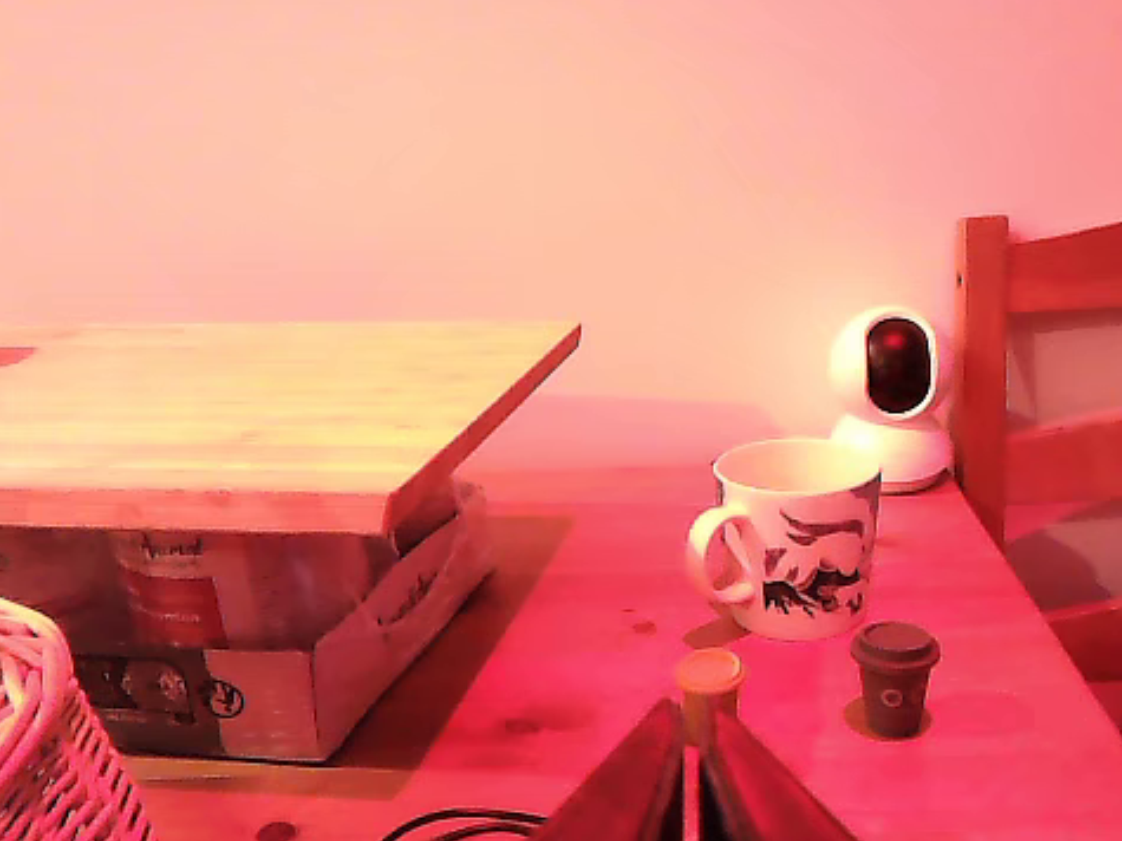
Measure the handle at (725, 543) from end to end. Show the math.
True span ≈ 5.0 cm
Endpoints: (725, 506), (725, 601)
Span in pixels = 601 − 506 = 95 px
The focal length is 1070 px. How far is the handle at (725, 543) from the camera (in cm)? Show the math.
Depth = focal length × true span ÷ span in pixels = 1070 × 5.0 ÷ 95 = 56.3 cm
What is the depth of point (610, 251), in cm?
78.2
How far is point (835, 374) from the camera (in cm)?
78.7
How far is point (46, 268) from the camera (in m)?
0.787
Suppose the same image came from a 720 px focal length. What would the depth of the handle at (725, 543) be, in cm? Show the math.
Depth = focal length × true span ÷ span in pixels = 720 × 5.0 ÷ 95 = 37.9 cm
